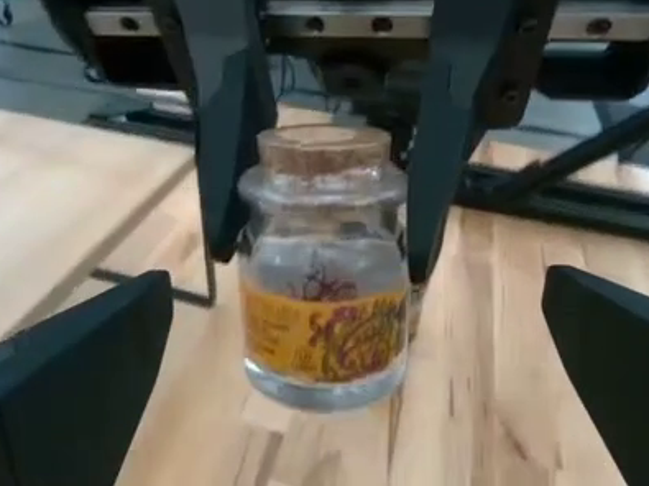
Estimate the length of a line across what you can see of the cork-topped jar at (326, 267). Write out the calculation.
Real size ~ 3.5 cm
Endpoints: (242, 267), (403, 267)
Size in the image = 403 - 242 = 161 px
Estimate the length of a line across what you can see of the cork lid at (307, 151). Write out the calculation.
Real size ~ 2.7 cm
Endpoints: (260, 151), (388, 151)
Size in the image = 388 - 260 = 128 px
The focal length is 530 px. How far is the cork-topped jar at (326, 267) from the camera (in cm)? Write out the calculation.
Distance = focal length * real size / size in the image = 530 * 3.5 / 161 = 11.5 cm
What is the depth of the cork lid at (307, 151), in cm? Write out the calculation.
Distance = focal length * real size / size in the image = 530 * 2.7 / 128 = 11.2 cm
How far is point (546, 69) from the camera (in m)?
0.17
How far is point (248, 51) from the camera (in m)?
0.14
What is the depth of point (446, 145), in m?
0.12
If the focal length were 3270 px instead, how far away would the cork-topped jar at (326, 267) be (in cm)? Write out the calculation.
Distance = focal length * real size / size in the image = 3270 * 3.5 / 161 = 71.1 cm
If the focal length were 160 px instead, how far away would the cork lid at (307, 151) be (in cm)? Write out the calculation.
Distance = focal length * real size / size in the image = 160 * 2.7 / 128 = 3.4 cm
